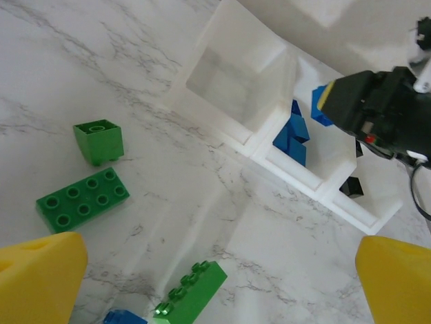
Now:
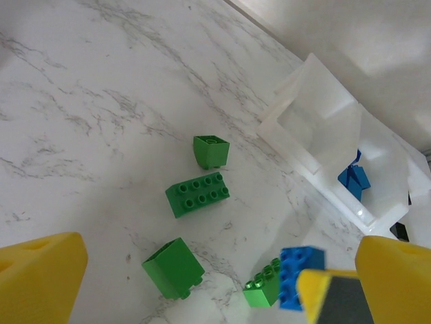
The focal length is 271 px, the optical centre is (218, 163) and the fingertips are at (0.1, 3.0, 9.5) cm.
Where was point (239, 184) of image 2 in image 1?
[150, 174]
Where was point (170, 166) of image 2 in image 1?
[42, 171]
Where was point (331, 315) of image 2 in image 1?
out of view
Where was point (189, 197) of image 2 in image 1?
[64, 211]
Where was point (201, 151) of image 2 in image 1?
[84, 144]
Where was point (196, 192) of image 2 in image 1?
[74, 202]
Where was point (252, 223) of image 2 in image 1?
[171, 219]
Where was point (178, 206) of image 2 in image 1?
[50, 226]
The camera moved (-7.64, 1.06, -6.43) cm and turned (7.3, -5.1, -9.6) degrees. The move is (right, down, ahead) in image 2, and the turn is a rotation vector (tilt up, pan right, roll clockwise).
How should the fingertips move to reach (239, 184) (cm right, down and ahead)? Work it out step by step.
In image 1: (150, 174)
Lens distortion: small
Without the rotation = (150, 174) rotated by (-7.3, 5.1, 9.6) degrees = (171, 199)
Parallax in x = 171 - 239 = -68 px
Pixels from centre = 171 - 218 = -47 px
Depth = (focal length · move right - pixels from centre · move ahead) / parallax = (271 · (-7.64) - (-47) · (-6.43)) / (-68) = (-2070.44 - 302.21) / (-68) = -2372.65 / (-68) = 34.9 cm
Right of the camera = (x - centre x) · depth / focal length = (239 - 218) · 34.9 / 271 = 2.7 cm
Down from the camera = (y - centre y) · depth / focal length = (184 - 163) · 34.9 / 271 = 2.7 cm
From the fingertips = (right, down, depth) - fingertips = (2.7, 2.7, 34.9) - (0.1, 3.0, 9.5) = (2.6, -0.3, 25.4) cm
Would closing now pinch that exact spot? no
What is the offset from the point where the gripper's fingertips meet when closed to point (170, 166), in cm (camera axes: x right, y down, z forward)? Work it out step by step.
In image 1: (42, 171)
Lens distortion: small
Without the rotation = (42, 171) rotated by (-7.3, 5.1, 9.6) degrees = (72, 178)
Parallax in x = 72 - 170 = -98 px
Pixels from centre = 72 - 218 = -146 px
Depth = (focal length · move right - pixels from centre · move ahead) / parallax = (271 · (-7.64) - (-146) · (-6.43)) / (-98) = (-2070.44 - 938.78) / (-98) = -3009.22 / (-98) = 30.7 cm
Right of the camera = (x - centre x) · depth / focal length = (170 - 218) · 30.7 / 271 = -5.4 cm
Down from the camera = (y - centre y) · depth / focal length = (166 - 163) · 30.7 / 271 = 0.3 cm
From the fingertips = (right, down, depth) - fingertips = (-5.4, 0.3, 30.7) - (0.1, 3.0, 9.5) = (-5.5, -2.7, 21.2) cm
Would closing now pinch that exact spot? no
